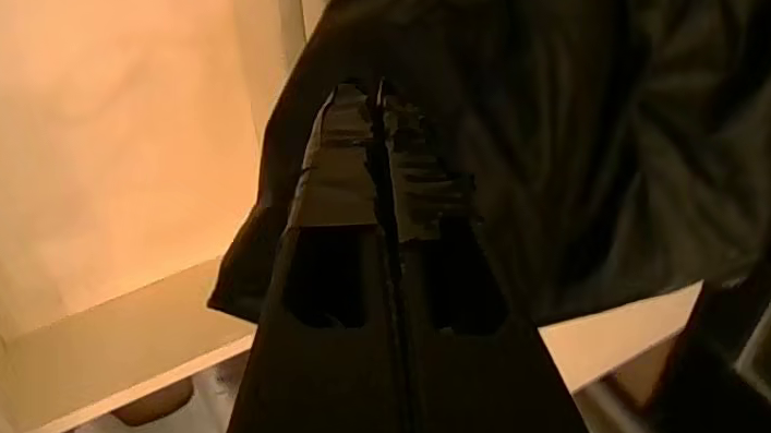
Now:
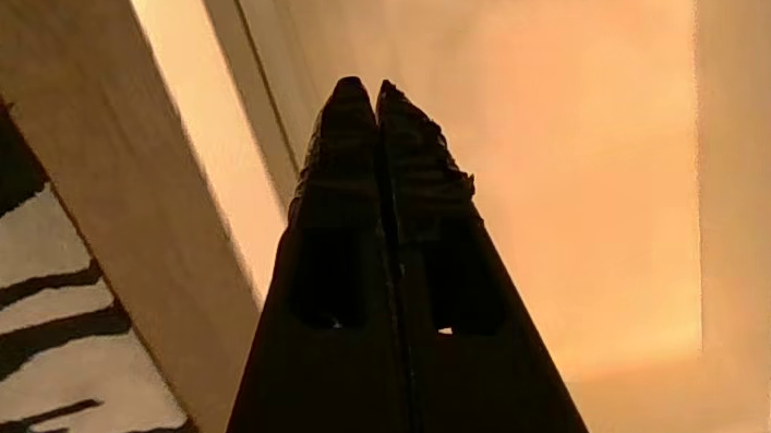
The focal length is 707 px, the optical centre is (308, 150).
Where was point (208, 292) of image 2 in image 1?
out of view
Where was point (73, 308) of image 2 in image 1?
out of view
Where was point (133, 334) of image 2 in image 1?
out of view
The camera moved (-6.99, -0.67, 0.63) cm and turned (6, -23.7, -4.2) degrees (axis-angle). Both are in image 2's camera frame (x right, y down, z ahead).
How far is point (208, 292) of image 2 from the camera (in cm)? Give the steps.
In image 1: out of view, so can't triangulate
Estimated depth: about 73.2 cm
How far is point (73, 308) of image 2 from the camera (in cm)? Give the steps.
In image 1: out of view, so can't triangulate
Estimated depth: about 72.7 cm
